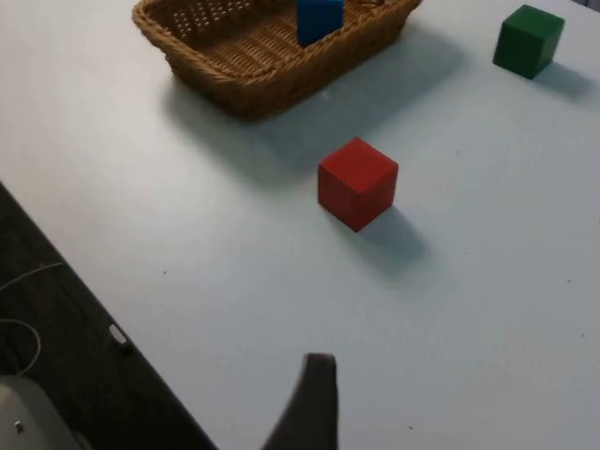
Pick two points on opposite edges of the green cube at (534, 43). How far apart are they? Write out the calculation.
Physical size ≈ 6.7 cm
Edge pixels: (500, 31), (555, 52)
Apparent size = √((555 − 500)² + (52 − 31)²) = 59 px
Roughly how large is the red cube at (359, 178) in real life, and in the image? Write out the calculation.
Physical size ≈ 6.7 cm
Edge pixels: (333, 214), (379, 152)
Apparent size = √((379 − 333)² + (214 − 152)²) = 77 px
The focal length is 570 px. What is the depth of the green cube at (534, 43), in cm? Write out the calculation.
Depth = focal length × physical size ÷ apparent size = 570 × 6.7 ÷ 59 = 64.7 cm
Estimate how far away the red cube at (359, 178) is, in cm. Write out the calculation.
Depth = focal length × physical size ÷ apparent size = 570 × 6.7 ÷ 77 = 49.6 cm
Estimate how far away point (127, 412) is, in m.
1.24
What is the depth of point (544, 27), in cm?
60.1
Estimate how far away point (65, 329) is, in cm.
137.2
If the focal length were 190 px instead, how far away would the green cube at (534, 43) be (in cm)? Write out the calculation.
Depth = focal length × physical size ÷ apparent size = 190 × 6.7 ÷ 59 = 21.6 cm
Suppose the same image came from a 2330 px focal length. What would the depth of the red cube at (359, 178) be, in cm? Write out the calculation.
Depth = focal length × physical size ÷ apparent size = 2330 × 6.7 ÷ 77 = 202.7 cm
